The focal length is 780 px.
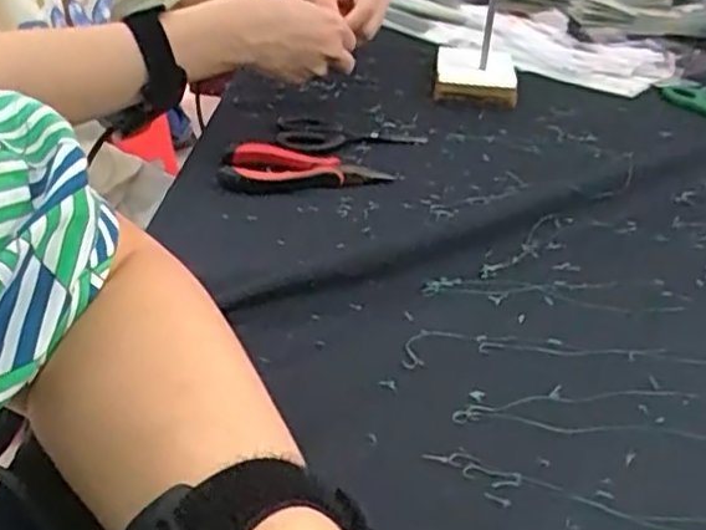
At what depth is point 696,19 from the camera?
0.890 m

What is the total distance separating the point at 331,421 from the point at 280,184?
8.63 inches

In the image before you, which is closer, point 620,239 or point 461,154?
point 620,239

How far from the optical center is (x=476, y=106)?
0.674m

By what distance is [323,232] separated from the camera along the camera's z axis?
19.37 inches

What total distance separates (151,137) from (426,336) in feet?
0.873

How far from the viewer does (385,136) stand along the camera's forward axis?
617 mm

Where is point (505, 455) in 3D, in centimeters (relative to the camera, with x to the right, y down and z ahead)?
(6.5, 8.2, 34.2)

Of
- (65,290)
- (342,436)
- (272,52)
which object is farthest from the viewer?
(272,52)

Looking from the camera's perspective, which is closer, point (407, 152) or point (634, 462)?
point (634, 462)

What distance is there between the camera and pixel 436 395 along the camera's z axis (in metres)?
0.374

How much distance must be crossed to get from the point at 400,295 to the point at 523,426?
0.110 meters

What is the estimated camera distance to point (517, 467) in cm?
33.8

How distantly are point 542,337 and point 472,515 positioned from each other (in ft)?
0.429

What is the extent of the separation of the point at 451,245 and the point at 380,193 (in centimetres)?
7.8

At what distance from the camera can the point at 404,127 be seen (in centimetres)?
62.0

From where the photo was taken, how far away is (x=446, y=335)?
0.411 meters

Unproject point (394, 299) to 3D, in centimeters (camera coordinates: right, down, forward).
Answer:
(2.3, 1.9, 43.6)

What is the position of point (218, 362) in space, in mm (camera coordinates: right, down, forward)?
(-48, 34, 272)

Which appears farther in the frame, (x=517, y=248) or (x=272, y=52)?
(x=272, y=52)

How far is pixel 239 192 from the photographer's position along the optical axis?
20.81 inches

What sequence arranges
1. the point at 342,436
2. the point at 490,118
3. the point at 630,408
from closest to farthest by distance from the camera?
1. the point at 342,436
2. the point at 630,408
3. the point at 490,118

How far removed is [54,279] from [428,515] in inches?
6.83
